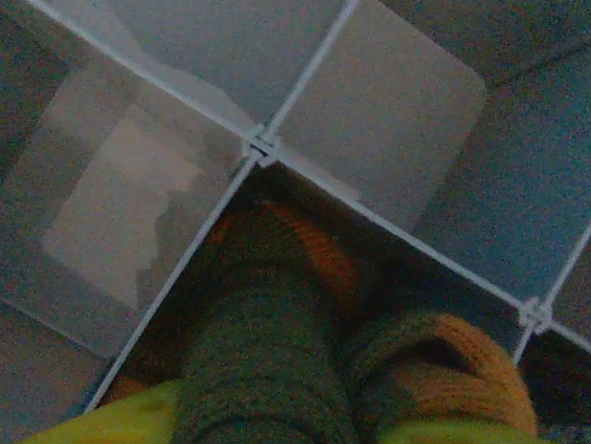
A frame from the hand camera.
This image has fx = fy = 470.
Operator: From where the camera stands, is point (405,124) or the white dividers at (261,147) closer?
Robot: The white dividers at (261,147).
Operator: Of the two, point (405,3) and point (92,420), which one is farther back?
Robot: Point (405,3).
Operator: Which is at a greater distance from the camera, point (157,9) or point (322,258)?
Robot: Point (157,9).
Operator: Has point (440,366) got more than 17 cm of space between it and the camera? (Y/N)
Robot: N.
